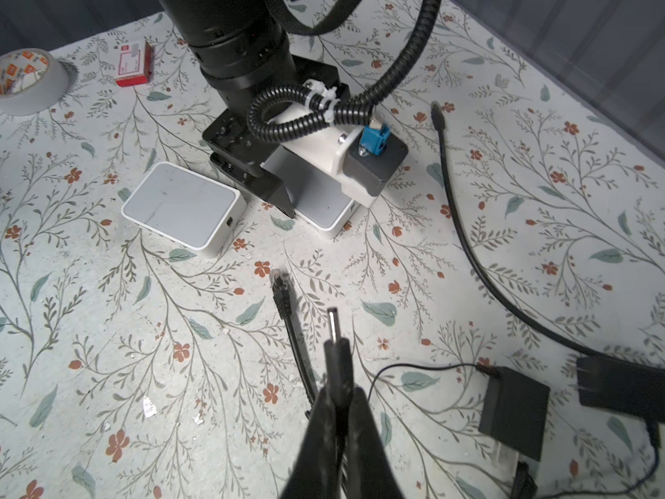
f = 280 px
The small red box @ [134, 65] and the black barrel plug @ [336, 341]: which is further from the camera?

the small red box

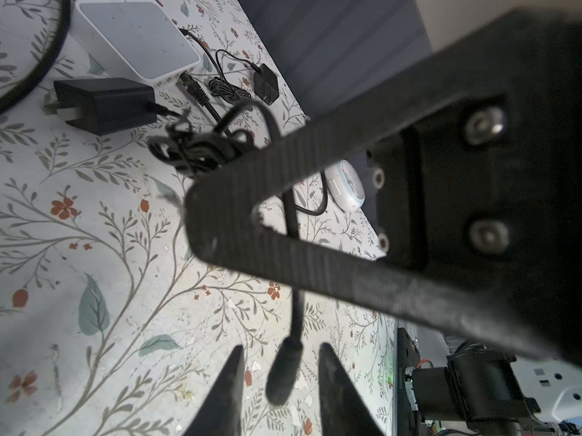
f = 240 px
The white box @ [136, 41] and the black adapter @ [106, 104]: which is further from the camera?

the white box

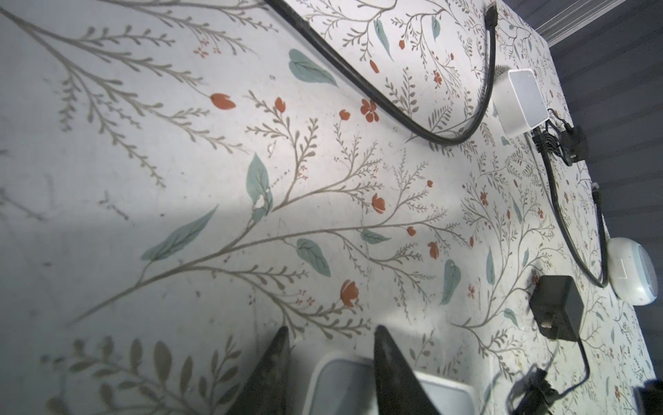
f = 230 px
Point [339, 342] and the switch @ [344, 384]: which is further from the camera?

point [339, 342]

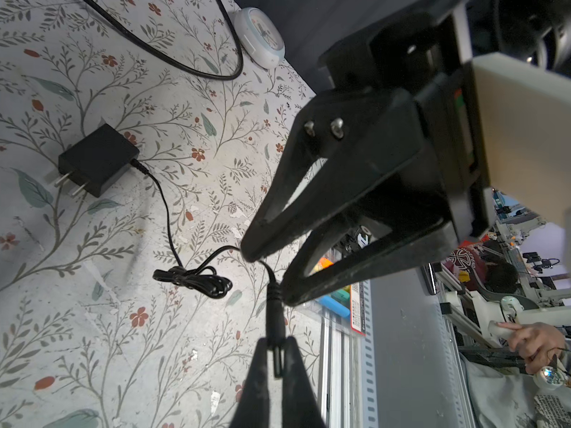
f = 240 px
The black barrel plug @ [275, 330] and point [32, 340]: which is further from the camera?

point [32, 340]

